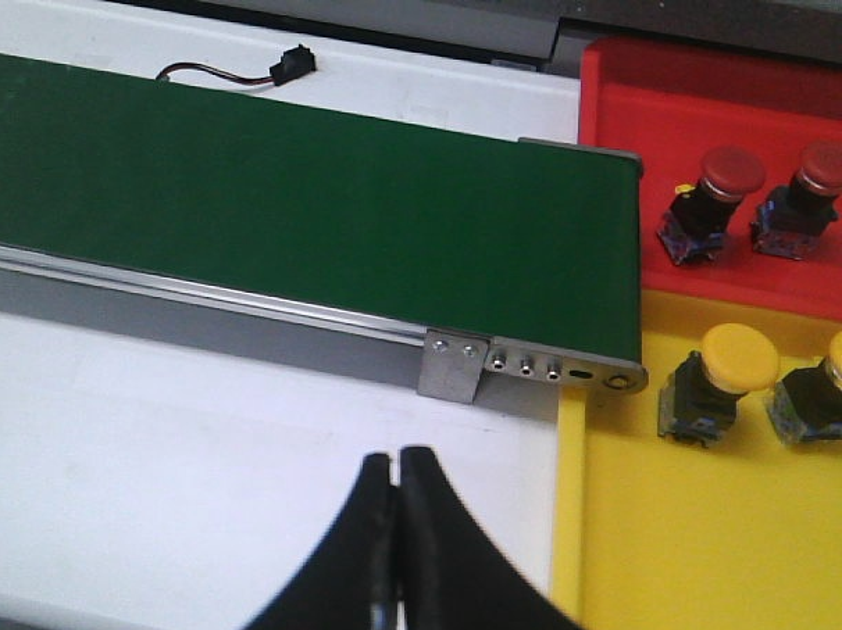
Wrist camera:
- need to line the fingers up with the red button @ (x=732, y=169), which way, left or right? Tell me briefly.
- right
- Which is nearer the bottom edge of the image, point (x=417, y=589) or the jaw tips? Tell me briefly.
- Point (x=417, y=589) is closer to the bottom edge than the jaw tips.
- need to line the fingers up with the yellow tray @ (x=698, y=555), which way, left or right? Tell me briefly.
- right
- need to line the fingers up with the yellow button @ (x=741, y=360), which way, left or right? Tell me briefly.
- right
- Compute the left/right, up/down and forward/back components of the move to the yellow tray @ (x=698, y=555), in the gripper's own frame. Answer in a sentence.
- Move 15.3 cm right, 17.0 cm down and 19.4 cm forward.
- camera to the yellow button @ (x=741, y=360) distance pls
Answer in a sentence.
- I'd say 33.6 cm.
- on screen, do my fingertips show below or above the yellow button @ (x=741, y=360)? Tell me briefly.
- In the 2D image, the fingertips are below the yellow button @ (x=741, y=360).
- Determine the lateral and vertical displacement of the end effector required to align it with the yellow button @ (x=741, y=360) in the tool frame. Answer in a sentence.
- Go 16.5 cm right and 6.7 cm down.
